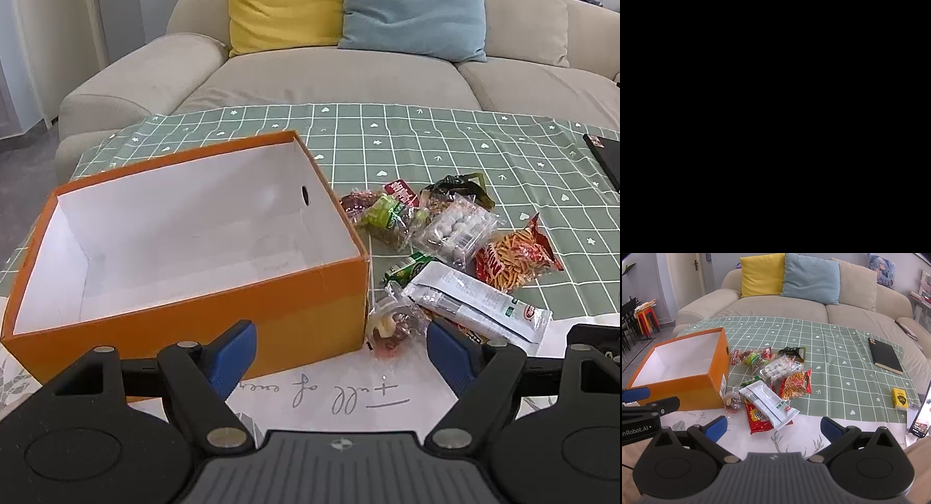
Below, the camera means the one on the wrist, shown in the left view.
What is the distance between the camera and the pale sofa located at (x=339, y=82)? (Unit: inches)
32.7 in, roughly.
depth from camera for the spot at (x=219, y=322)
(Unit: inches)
Looks like 10.5 in.
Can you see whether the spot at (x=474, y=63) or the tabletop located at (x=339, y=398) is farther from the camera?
That's the spot at (x=474, y=63).
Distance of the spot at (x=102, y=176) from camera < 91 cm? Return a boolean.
True
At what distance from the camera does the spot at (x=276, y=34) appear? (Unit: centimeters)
About 107.9 cm.
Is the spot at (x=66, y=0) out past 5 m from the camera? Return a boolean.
False
